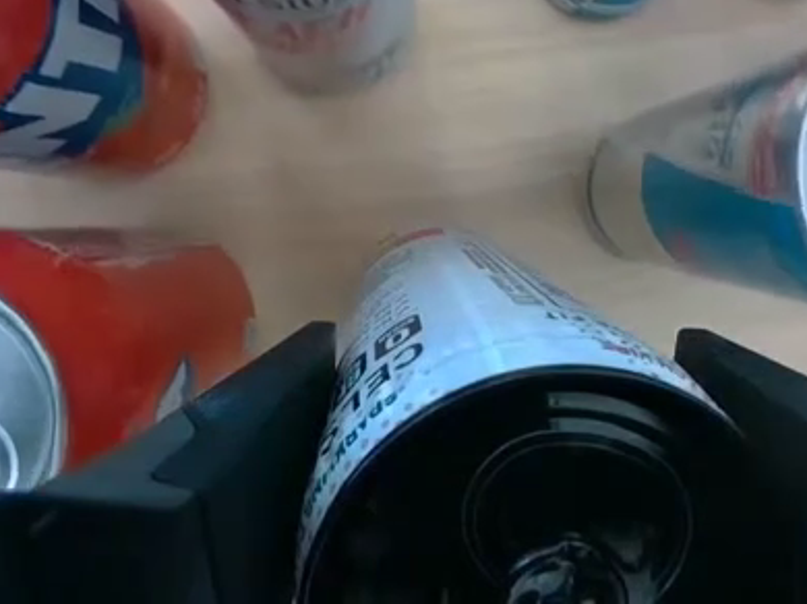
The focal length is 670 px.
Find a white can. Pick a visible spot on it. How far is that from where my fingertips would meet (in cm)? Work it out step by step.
Where the fingertips would meet: pixel (510, 355), depth: about 11.0 cm
White can: pixel (491, 379), depth: about 7.6 cm
Ahead = object depth - fingertip depth = 7.6 - 11.0 = -3.4 cm
Right of the fingertips: about -0.5 cm
Down from the fingertips: about -0.3 cm
Straight-line distance = sqrt(ahead^2 + right^2 + down^2) = sqrt((-3.4)^2 + (-0.5)^2 + (-0.3)^2) = 3.4 cm
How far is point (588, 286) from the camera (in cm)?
24.0
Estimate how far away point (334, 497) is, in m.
0.072
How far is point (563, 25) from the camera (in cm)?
24.0
